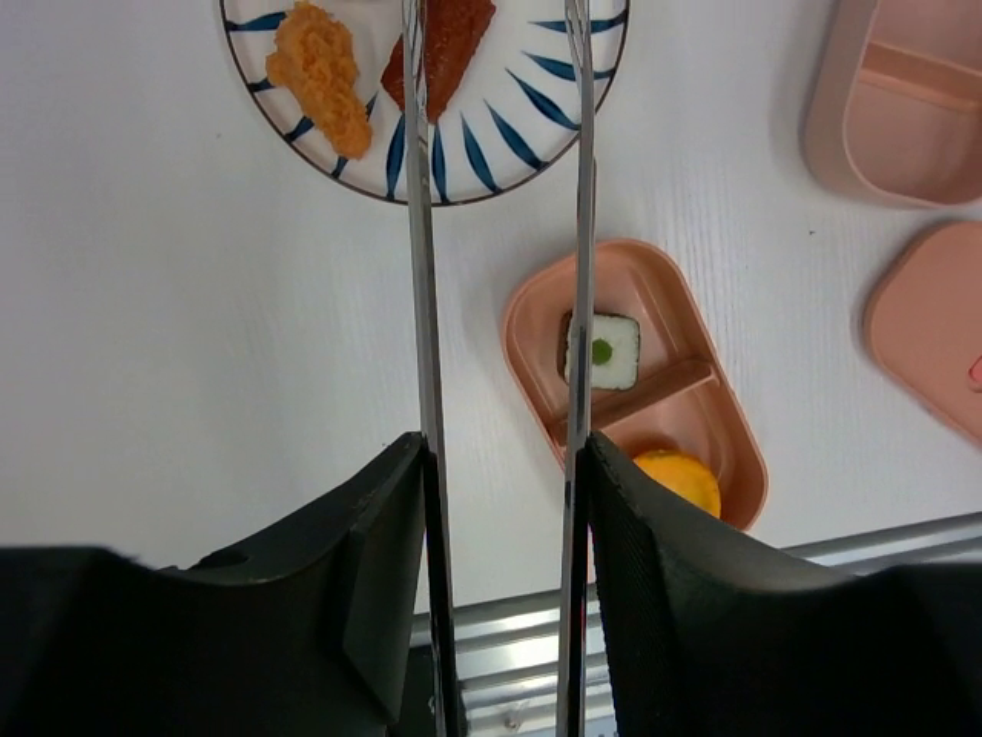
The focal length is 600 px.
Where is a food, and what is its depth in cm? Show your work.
Position in the image: (312, 62)
Edge pixels: (300, 106), (354, 56)
Size in the image = √((354 - 300)² + (106 - 56)²) = 74 px
Real size ≈ 3.5 cm
Distance = focal length × real size / size in the image = 600 × 3.5 / 74 = 28.4 cm
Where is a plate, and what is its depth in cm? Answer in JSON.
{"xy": [510, 123], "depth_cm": 31.9}
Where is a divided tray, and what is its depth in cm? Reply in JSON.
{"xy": [680, 407], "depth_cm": 36.1}
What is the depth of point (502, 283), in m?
0.344
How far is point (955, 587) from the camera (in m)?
0.033
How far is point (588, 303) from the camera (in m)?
0.326
